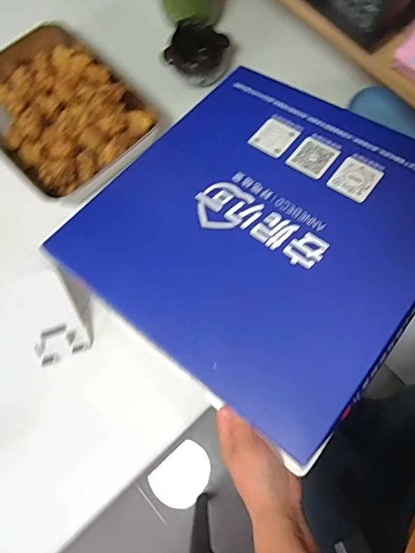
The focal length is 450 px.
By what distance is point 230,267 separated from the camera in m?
0.351

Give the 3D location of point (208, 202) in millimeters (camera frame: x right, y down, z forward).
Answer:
(1, -62, 376)

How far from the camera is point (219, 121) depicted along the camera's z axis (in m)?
0.412

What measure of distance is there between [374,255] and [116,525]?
1.156 meters

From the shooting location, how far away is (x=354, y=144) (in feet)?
1.220

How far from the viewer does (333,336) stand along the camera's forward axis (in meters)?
0.320

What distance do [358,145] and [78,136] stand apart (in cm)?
40.6

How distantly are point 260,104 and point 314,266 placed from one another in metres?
0.173

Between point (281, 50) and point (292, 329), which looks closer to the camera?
point (292, 329)

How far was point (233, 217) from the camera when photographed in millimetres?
367

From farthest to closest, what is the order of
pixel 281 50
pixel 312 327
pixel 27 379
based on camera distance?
pixel 281 50 → pixel 27 379 → pixel 312 327

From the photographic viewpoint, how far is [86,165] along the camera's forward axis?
2.038ft

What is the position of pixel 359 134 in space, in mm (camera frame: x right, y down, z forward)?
(132, -123, 375)

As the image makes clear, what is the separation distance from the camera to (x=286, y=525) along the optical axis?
0.425 m

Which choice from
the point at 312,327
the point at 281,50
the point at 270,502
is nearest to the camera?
the point at 312,327

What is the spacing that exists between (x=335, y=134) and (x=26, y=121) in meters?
0.451

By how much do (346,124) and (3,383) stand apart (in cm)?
51.5

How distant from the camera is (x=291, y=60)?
69.9 centimetres

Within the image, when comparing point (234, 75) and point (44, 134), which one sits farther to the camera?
point (44, 134)

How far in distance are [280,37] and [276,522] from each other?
25.94 inches

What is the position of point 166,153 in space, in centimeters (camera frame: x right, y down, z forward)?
(-3.6, -10.8, 39.4)

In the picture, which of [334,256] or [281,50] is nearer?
[334,256]

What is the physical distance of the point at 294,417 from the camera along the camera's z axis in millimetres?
307
